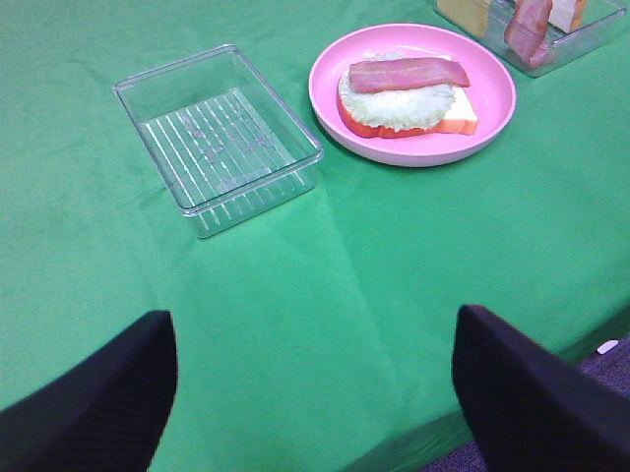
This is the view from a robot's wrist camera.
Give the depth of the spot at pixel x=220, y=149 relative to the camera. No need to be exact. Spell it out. four hundred ninety-one millimetres
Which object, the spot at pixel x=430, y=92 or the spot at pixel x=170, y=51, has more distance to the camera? the spot at pixel x=170, y=51
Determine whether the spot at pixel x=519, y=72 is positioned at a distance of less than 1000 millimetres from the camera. yes
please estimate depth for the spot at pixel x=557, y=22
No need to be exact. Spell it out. six hundred six millimetres
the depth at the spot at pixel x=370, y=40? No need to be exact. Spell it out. five hundred sixty-three millimetres
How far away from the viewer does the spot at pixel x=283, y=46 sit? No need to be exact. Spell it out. five hundred ninety-nine millimetres
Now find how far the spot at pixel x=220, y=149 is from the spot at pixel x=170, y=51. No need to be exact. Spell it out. one hundred eighty-eight millimetres
